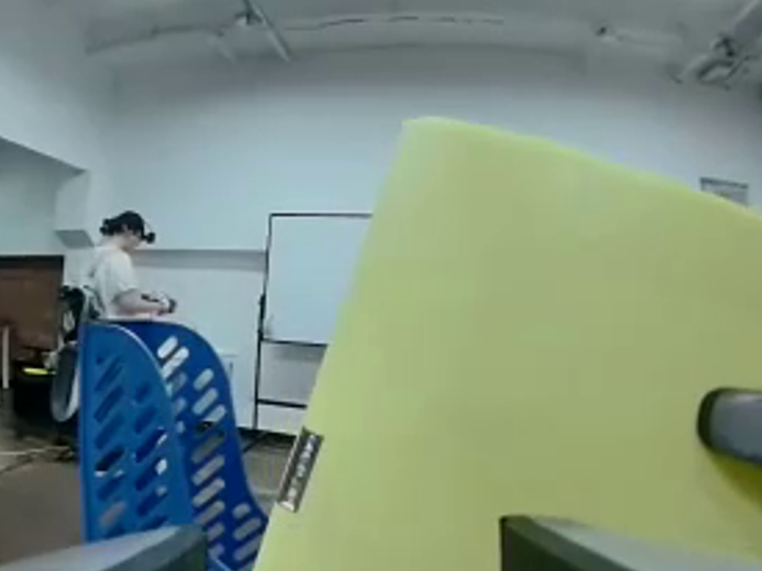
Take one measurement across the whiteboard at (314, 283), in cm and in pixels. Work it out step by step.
True size ≈ 85.4 cm
Opposite edges: (310, 341), (320, 214)
Size in the image = √((320 - 310)² + (341 - 214)²) = 127 px
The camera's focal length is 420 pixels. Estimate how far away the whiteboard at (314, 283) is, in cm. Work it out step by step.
Depth = focal length · true size / size in the image = 420 · 85.4 / 127 = 282.4 cm
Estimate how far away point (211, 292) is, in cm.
309.6
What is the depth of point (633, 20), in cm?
210.1
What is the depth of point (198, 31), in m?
2.619
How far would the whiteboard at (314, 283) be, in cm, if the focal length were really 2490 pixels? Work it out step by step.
Depth = focal length · true size / size in the image = 2490 · 85.4 / 127 = 1674.4 cm
